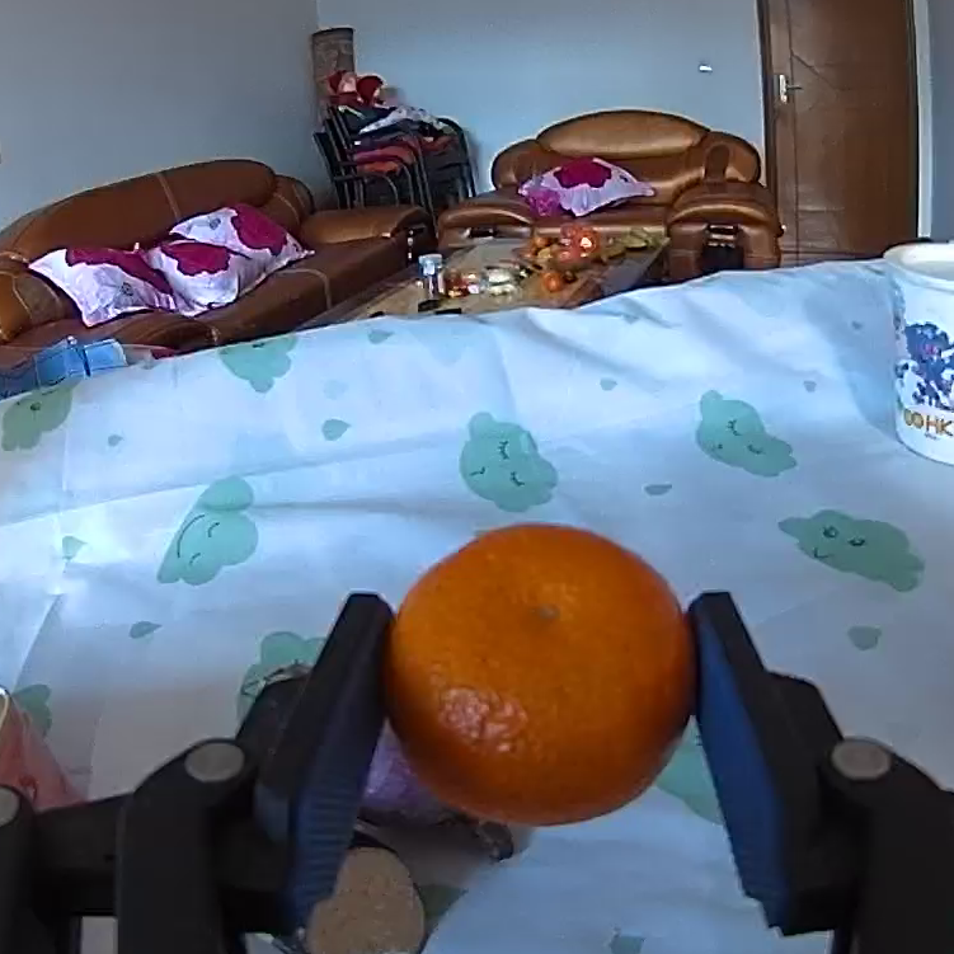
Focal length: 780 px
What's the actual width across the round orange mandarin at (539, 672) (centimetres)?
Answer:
It measures about 4.3 cm.
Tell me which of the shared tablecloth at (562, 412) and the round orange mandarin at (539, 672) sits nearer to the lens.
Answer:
The round orange mandarin is nearer the lens.
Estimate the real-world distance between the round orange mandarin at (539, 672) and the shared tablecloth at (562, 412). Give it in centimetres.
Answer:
30.5 cm
